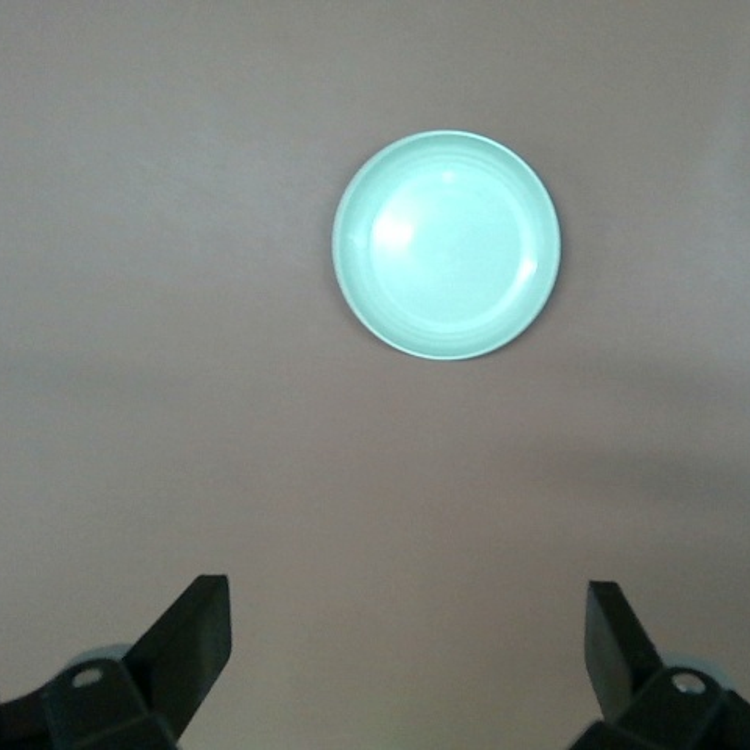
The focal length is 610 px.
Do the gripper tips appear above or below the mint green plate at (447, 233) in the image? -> below
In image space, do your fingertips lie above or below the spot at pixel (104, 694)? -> above
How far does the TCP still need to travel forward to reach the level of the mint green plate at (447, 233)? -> 407 mm
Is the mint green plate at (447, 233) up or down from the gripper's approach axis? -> up
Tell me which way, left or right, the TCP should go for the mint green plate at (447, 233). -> right
